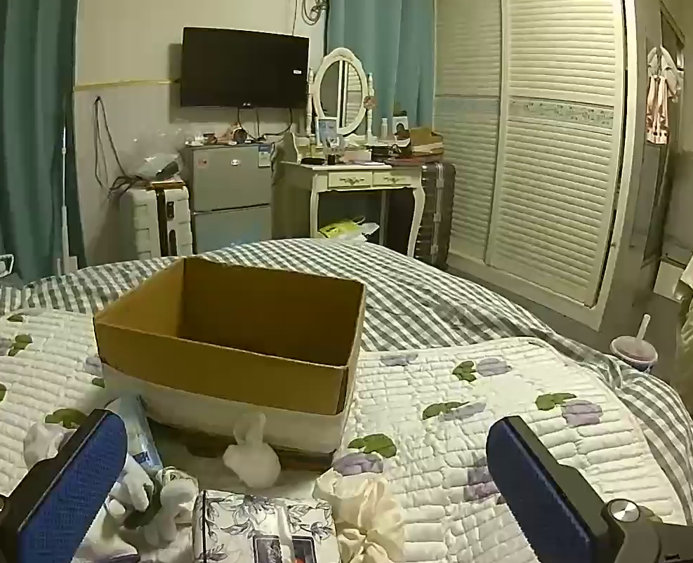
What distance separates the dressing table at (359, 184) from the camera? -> ~2.27 meters
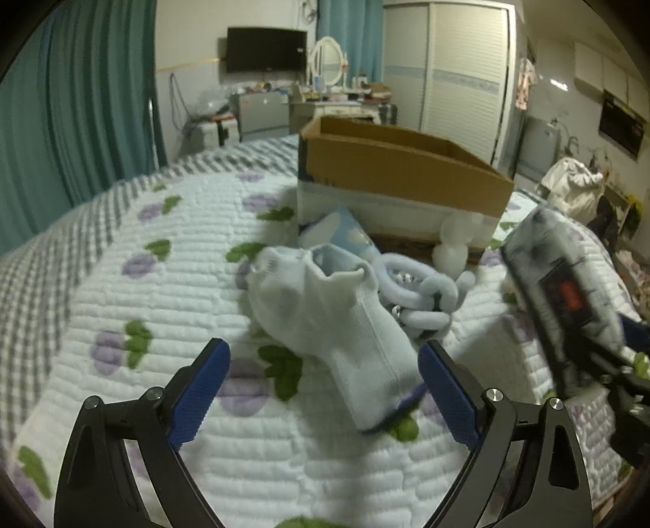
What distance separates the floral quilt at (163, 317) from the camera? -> ~0.18 meters
